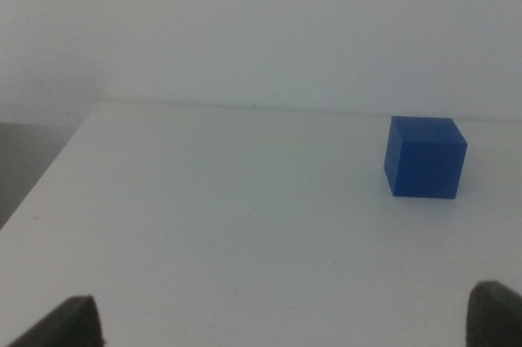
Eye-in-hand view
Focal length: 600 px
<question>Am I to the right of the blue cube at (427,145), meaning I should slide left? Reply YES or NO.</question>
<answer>NO</answer>
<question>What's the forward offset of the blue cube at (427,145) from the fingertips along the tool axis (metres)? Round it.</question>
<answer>~0.34 metres</answer>
